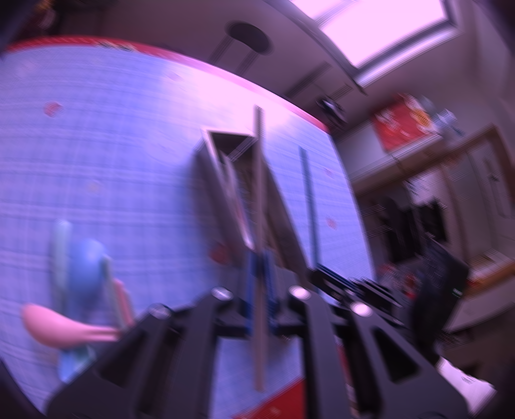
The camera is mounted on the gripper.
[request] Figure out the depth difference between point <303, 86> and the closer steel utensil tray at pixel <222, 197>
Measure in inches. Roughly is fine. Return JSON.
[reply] {"estimate_in": 42}
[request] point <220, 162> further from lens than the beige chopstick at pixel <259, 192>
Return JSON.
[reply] {"estimate": true}
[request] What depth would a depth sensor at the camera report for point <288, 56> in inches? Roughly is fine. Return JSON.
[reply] {"estimate_in": 40}
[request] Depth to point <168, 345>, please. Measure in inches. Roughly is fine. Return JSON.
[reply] {"estimate_in": 2}
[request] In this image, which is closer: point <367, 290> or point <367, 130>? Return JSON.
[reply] {"estimate": "point <367, 290>"}
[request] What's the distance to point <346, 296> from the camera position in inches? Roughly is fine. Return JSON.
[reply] {"estimate_in": 6}
